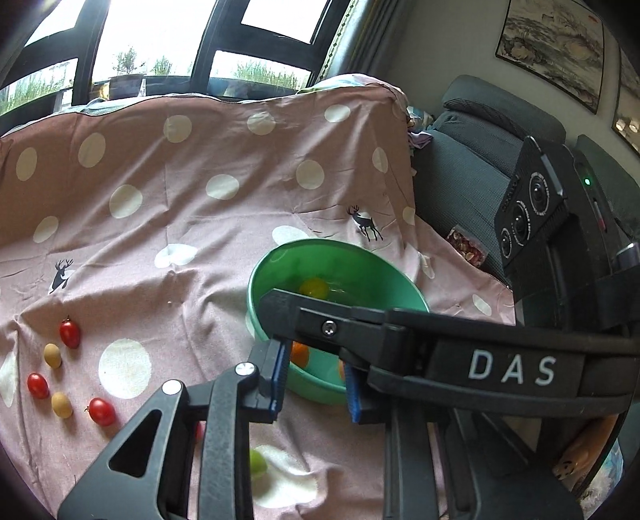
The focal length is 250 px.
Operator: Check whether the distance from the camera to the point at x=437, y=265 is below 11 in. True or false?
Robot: false
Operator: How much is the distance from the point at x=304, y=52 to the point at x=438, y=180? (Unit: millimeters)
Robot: About 1018 mm, straight-line.
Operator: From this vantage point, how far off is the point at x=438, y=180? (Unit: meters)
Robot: Approximately 0.668 m.
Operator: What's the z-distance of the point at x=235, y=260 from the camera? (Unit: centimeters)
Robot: That's 34.4 cm.
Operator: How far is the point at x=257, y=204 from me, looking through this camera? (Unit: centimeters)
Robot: Looks like 46.8 cm.
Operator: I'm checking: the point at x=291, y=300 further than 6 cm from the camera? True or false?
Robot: true
